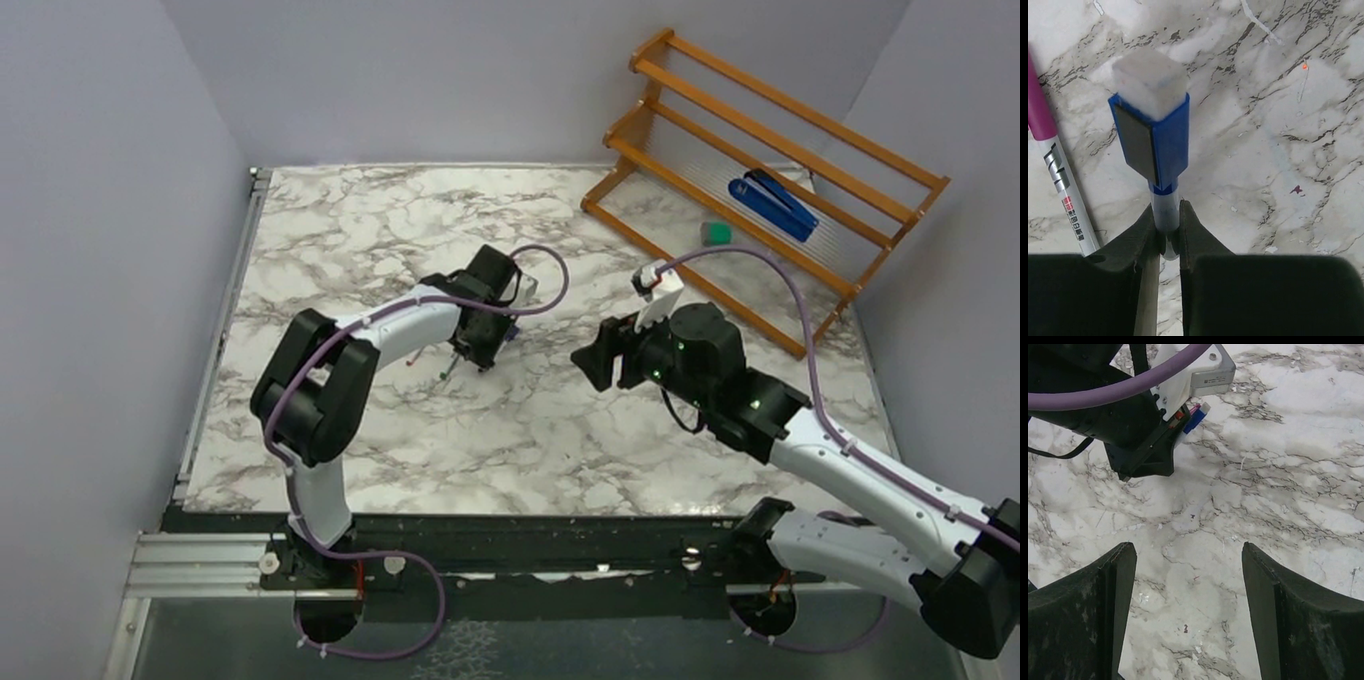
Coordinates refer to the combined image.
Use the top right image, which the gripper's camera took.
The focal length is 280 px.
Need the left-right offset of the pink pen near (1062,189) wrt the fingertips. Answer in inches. Looks like 2.3 inches left.
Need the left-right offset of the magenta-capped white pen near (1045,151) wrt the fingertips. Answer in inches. Looks like 2.4 inches left.
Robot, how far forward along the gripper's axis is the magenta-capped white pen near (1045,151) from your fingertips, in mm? Something like 12 millimeters.
